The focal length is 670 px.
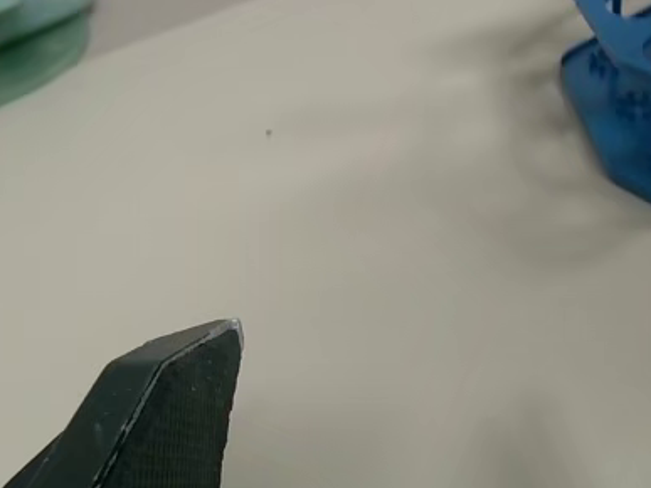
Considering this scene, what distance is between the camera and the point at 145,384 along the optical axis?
0.073 m

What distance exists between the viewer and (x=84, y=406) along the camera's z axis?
7.1 centimetres

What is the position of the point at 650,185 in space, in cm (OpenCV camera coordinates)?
(10.3, -1.9, 20.4)

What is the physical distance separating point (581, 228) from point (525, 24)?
0.465ft

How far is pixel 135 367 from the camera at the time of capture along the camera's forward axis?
7.7cm

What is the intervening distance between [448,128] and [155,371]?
0.207 m

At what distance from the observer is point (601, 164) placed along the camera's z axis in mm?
225

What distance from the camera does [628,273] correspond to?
18.6cm

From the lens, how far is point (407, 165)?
251 millimetres

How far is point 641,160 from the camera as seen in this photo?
8.39 inches

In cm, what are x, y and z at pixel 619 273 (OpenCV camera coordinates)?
(8.6, 0.8, 18.6)

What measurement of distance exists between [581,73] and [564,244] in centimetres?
9.7

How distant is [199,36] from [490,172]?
0.771 ft

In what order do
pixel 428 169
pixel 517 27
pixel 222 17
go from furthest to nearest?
pixel 222 17 → pixel 517 27 → pixel 428 169

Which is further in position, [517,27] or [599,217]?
[517,27]

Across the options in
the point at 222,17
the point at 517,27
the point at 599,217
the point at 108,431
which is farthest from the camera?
the point at 222,17

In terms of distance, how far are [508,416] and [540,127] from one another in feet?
0.435

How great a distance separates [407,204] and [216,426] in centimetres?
15.4

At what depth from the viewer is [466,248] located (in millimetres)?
211

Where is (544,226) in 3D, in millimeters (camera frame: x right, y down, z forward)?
(70, -6, 209)

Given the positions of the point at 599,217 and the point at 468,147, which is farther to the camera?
the point at 468,147

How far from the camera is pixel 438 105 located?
0.905ft

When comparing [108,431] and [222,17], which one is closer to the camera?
[108,431]
